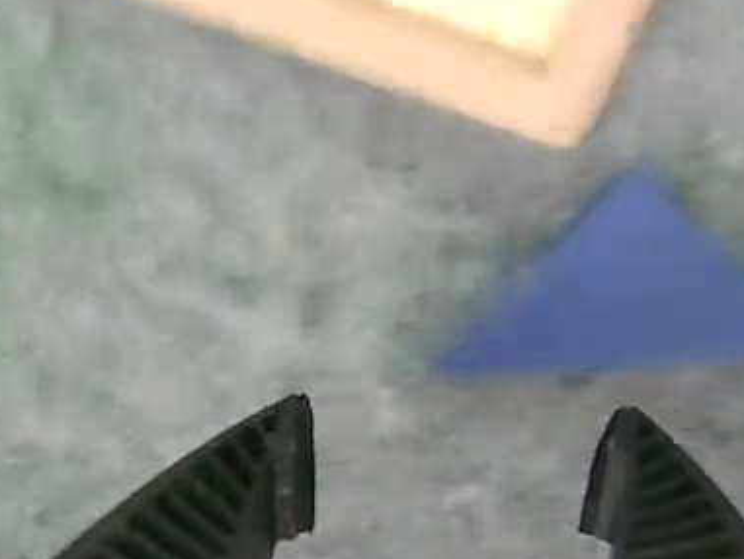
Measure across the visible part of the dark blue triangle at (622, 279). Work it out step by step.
Physical size ≈ 3.6 cm
Opposite edges: (614, 178), (630, 367)
Apparent size = √((630 - 614)² + (367 - 178)²) = 190 px
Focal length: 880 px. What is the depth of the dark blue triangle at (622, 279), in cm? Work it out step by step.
Distance from the camera = focal length · physical size / apparent size = 880 · 3.6 / 190 = 16.7 cm
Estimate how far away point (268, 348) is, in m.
0.160
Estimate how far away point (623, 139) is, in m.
0.147
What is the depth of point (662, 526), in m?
0.103
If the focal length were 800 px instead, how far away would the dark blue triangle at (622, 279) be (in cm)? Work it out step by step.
Distance from the camera = focal length · physical size / apparent size = 800 · 3.6 / 190 = 15.2 cm
